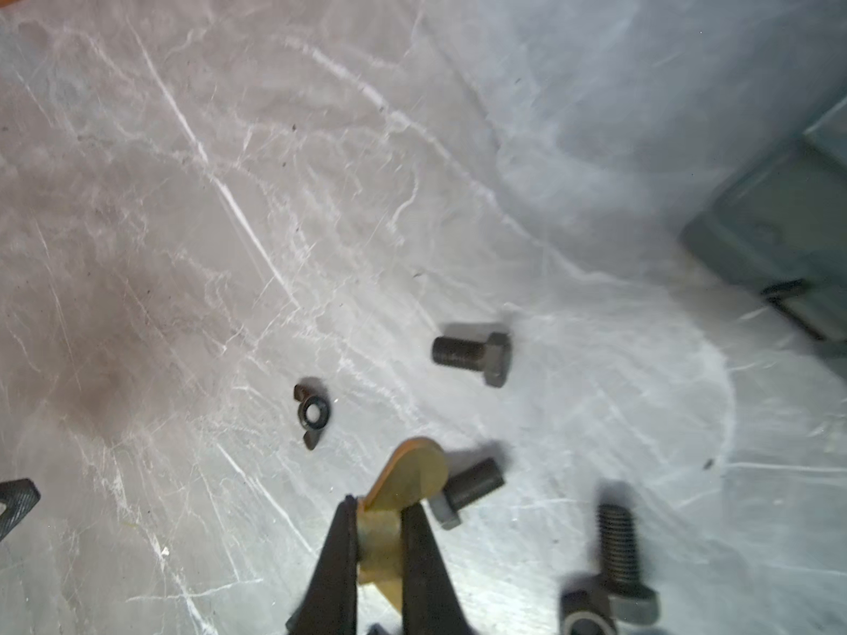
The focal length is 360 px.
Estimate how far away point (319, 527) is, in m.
0.233
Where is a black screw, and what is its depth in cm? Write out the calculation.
Location: (458, 353)
Opposite edges: (432, 359), (510, 359)
Apparent size = 510 - 432 = 78 px
True size ~ 4.2 cm
Depth = focal length * true size / apparent size = 360 * 4.2 / 78 = 19.4 cm
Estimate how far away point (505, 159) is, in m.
0.212
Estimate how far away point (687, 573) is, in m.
0.165
